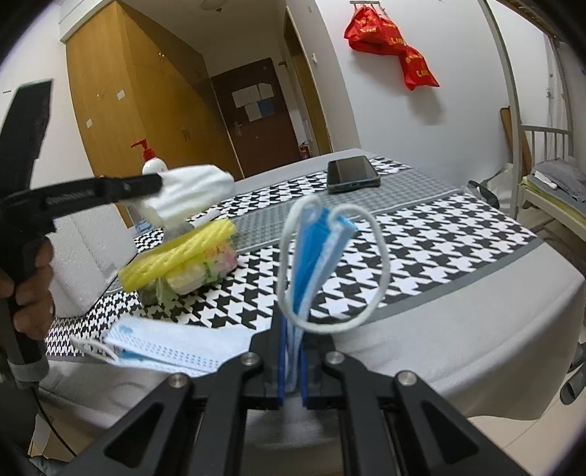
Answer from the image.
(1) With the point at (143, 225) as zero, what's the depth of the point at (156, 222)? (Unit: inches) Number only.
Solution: -13.0
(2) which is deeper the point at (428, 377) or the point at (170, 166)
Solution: point at (170, 166)
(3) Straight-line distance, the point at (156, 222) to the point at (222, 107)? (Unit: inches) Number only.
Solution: 158.2
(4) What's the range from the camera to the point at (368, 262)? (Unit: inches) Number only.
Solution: 6.8
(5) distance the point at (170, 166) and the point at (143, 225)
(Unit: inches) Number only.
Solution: 50.4
